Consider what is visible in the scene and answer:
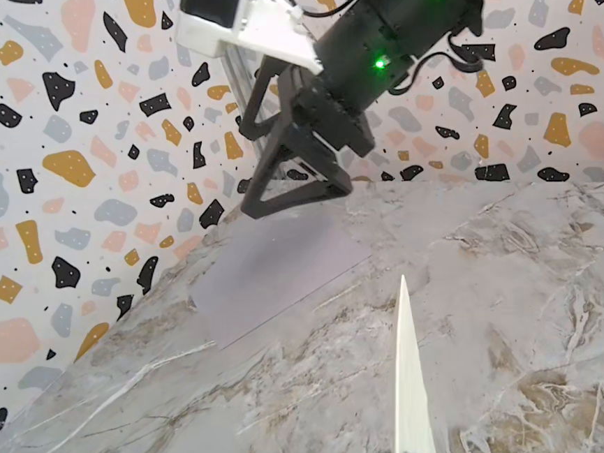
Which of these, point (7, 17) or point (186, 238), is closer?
point (7, 17)

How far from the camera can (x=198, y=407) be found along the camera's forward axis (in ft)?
1.718

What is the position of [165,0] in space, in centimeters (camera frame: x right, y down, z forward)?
(-19.9, -32.6, 78.4)

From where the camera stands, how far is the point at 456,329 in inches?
18.92

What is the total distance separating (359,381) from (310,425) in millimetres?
60

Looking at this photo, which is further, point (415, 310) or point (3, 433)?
point (3, 433)

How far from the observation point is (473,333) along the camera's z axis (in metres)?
0.467

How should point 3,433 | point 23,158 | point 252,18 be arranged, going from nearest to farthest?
point 252,18 < point 3,433 < point 23,158

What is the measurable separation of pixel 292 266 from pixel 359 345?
0.623 ft

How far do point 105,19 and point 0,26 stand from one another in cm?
13.1

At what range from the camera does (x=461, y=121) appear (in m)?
0.739

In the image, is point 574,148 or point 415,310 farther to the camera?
point 574,148

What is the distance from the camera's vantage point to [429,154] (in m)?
0.798

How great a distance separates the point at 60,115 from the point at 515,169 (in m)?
0.654

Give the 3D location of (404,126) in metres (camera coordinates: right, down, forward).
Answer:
(0.182, -0.161, 0.796)

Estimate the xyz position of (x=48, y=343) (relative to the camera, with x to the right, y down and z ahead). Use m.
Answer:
(-0.302, 0.136, 0.668)

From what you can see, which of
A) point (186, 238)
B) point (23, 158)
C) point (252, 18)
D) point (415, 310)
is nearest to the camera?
point (252, 18)

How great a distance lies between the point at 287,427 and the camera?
1.519 ft

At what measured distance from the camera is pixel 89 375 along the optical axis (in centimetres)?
62.9

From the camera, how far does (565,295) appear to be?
463mm

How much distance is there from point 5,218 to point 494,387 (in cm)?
57.3

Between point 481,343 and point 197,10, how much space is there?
1.214 ft

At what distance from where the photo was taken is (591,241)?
51.2 centimetres
